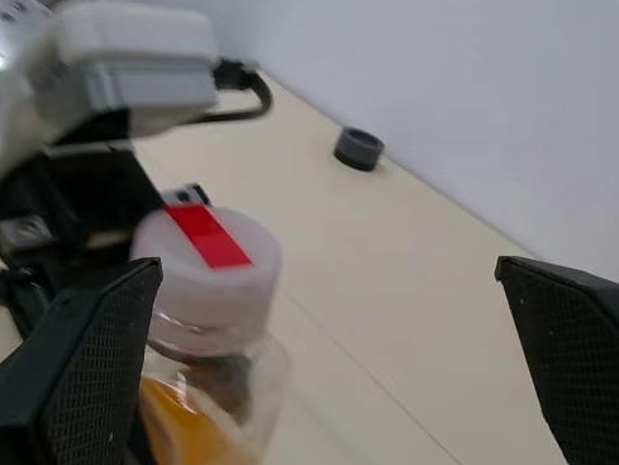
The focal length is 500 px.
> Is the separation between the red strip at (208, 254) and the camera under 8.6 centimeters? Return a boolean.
false
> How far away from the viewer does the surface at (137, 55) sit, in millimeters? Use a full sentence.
The surface at (137, 55) lies at roughly 114 millimeters from the camera.
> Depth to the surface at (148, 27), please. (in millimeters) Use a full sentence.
The surface at (148, 27) has a depth from the camera of 116 millimeters.
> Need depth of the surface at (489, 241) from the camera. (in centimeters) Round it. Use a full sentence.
Looking through the camera, the surface at (489, 241) is about 61 centimeters away.
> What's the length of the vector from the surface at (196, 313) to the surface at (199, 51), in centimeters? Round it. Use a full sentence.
A straight line from the surface at (196, 313) to the surface at (199, 51) would be 7 centimeters long.
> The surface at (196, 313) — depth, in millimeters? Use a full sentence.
From the lens, the surface at (196, 313) is about 127 millimeters away.
